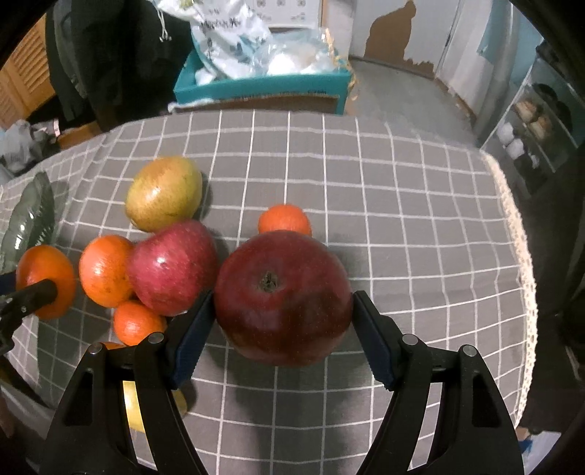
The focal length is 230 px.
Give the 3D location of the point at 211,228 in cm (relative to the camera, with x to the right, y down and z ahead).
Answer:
(-6.8, -0.8, 20.8)

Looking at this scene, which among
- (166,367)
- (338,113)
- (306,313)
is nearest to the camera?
(166,367)

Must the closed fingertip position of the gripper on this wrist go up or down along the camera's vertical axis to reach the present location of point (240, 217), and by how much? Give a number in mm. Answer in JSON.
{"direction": "up", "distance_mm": 54}

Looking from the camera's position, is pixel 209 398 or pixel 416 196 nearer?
pixel 209 398

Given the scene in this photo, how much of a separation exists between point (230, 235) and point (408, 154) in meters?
0.22

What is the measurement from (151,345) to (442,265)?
9.53 inches

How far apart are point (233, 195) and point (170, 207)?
0.07 m

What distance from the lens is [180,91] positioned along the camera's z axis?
330mm

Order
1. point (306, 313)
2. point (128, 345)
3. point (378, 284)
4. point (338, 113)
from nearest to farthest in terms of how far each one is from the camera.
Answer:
point (306, 313) → point (128, 345) → point (378, 284) → point (338, 113)

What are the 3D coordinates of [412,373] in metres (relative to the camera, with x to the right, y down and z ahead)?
(0.041, 0.044, 0.053)

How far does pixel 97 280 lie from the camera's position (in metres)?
0.13

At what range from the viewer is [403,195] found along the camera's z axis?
21.8cm

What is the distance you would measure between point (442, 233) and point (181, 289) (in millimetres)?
250

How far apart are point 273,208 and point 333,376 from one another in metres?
0.14

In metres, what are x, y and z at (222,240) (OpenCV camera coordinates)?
(-0.056, 0.004, 0.204)

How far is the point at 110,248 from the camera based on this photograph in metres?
0.14

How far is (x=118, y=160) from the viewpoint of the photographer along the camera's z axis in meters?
0.23

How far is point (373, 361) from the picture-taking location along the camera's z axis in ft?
0.25

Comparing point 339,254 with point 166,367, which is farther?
point 339,254

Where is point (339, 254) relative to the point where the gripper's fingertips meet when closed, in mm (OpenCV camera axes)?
(50, -21, 70)

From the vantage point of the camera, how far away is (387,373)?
0.06 m

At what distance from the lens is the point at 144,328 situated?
133 millimetres

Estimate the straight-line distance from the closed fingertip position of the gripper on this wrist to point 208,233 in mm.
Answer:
75

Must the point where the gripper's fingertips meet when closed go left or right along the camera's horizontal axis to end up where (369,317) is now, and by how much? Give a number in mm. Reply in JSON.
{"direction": "right", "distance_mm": 36}

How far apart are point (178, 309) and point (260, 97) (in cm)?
39.0

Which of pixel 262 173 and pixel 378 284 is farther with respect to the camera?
pixel 262 173

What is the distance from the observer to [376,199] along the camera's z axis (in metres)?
0.22
